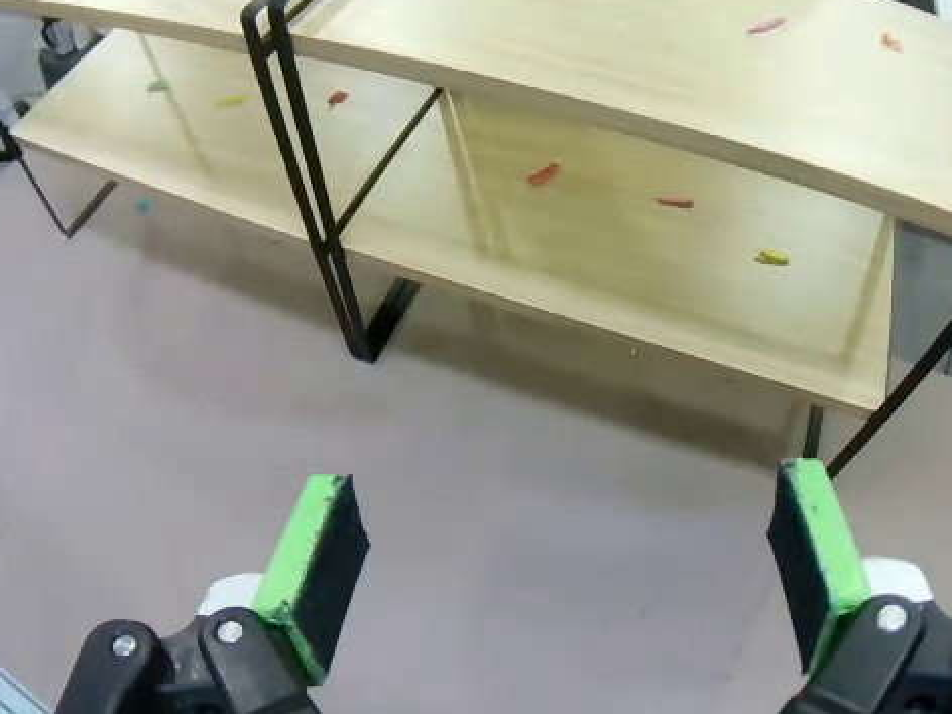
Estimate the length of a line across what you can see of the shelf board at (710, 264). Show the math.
Actual span ≈ 39.2 cm
Edge pixels: (390, 166), (887, 319)
Span in pixels = √((887 - 390)² + (319 - 166)²) = 520 px
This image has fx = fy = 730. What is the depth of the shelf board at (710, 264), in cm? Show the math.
Depth = focal length × actual span / span in pixels = 730 × 39.2 / 520 = 55.0 cm
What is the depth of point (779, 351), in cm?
46.9
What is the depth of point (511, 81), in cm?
34.5
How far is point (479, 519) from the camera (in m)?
0.557
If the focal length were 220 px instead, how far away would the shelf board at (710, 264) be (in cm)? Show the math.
Depth = focal length × actual span / span in pixels = 220 × 39.2 / 520 = 16.6 cm
